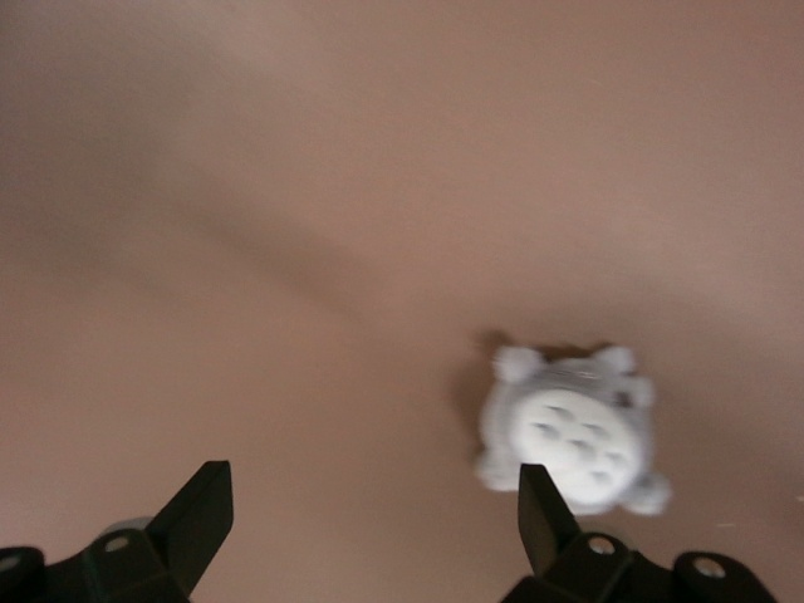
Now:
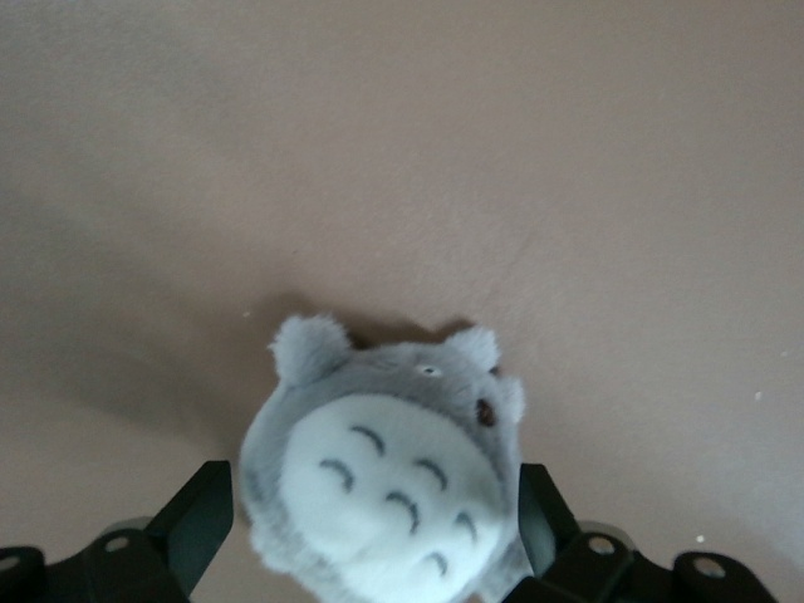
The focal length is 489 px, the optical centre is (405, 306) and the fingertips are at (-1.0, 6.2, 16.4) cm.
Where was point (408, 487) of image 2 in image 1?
[583, 437]
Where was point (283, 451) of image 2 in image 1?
[510, 418]
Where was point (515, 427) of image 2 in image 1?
[648, 409]
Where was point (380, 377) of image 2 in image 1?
[560, 379]
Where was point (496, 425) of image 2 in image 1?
[634, 407]
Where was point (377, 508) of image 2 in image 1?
[568, 446]
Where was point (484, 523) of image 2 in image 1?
[630, 462]
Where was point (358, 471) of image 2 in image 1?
[555, 428]
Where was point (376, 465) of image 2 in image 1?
[565, 425]
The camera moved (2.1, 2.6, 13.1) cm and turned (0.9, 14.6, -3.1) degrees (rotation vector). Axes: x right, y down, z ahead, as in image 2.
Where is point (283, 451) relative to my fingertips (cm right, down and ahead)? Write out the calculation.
Match in image 1: (510, 418)
Lens distortion: small
Corrected for the turn = (510, 418) rotated by (-0.9, -14.6, 3.1) degrees = (378, 426)
Shift in x = 378 - 283 = 95 px
Pixels from centre = 378 - 405 = -27 px
Depth = (focal length × move right - pixels from centre × move ahead) / shift = (489 × 2.1 - (-27) × 13.1) / 95 = (1026.9 - (-353.7)) / 95 = 1380.6 / 95 = 14.5 cm
Right of the camera = (x - centre x) × depth / focal length = (283 - 405) × 14.5 / 489 = -3.6 cm
Down from the camera = (y - centre y) × depth / focal length = (451 - 306) × 14.5 / 489 = 4.3 cm
Offset = (right, down, depth) - fingertips = (-3.6, 4.3, 14.5) - (-1.0, 6.2, 16.4) = (-2.6, -1.9, -1.9) cm
Between the fingers? no
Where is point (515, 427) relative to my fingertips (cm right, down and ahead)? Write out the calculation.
Match in image 1: (648, 409)
Lens distortion: small, but there's too little parallax to triangulate reliably
Depth ≈ 20.3 cm
Right of the camera = (x - centre x) × depth / focal length = (515 - 405) × 20.3 / 489 = 4.6 cm
Down from the camera = (y - centre y) × depth / focal length = (427 - 306) × 20.3 / 489 = 5.0 cm
Offset = (right, down, depth) - fingertips = (4.6, 5.0, 20.3) - (-1.0, 6.2, 16.4) = (5.6, -1.2, 3.9) cm
Between the fingers? no
